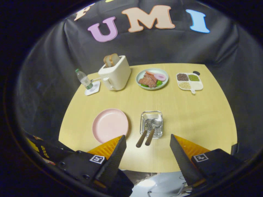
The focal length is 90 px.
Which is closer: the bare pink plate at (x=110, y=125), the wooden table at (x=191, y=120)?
wooden table
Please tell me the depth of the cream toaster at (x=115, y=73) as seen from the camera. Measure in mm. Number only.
482
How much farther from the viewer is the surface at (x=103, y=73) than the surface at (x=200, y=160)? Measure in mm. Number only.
434
